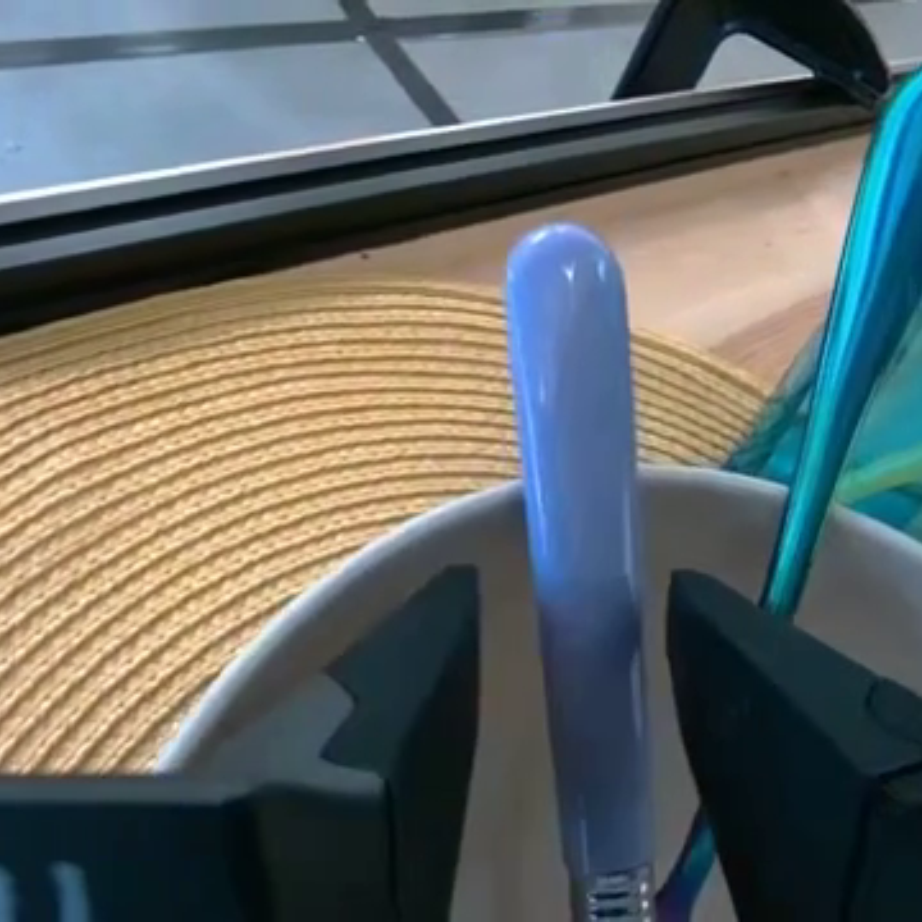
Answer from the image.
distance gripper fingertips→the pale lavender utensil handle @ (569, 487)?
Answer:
around 2cm
